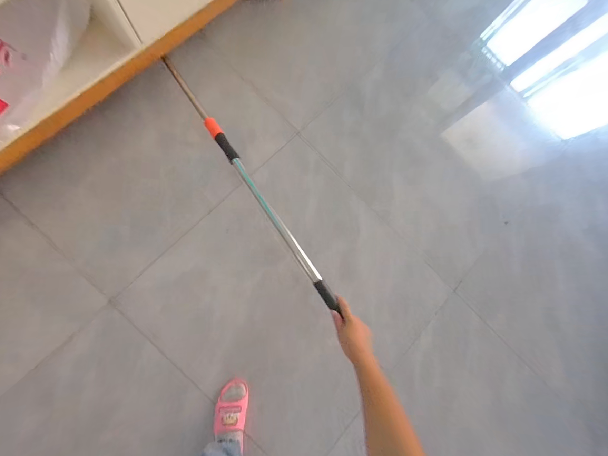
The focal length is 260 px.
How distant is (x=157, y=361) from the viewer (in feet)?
2.549

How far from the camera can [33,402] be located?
0.759 m

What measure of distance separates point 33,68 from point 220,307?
0.776m

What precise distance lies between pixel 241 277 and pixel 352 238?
402mm

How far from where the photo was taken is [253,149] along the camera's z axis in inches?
36.69

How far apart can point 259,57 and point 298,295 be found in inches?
35.29

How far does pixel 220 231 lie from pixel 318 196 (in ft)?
1.148

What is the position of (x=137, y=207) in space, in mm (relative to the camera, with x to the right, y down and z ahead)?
(-540, -67, 847)

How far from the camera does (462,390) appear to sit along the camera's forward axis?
100.2 cm

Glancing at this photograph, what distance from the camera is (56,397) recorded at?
76.7cm

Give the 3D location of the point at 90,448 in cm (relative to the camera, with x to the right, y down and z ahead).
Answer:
(-62.3, 64.4, 75.8)

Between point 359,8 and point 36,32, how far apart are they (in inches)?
39.38

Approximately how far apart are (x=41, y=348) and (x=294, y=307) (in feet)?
2.448

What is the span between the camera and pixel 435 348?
3.172 feet

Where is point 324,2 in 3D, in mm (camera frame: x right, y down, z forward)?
(80, -861, 996)

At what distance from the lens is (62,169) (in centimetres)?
77.9

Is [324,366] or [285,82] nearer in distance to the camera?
[324,366]

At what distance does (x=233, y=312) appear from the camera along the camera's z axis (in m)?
0.830

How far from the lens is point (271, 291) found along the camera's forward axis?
0.855m

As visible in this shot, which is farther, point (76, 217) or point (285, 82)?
point (285, 82)
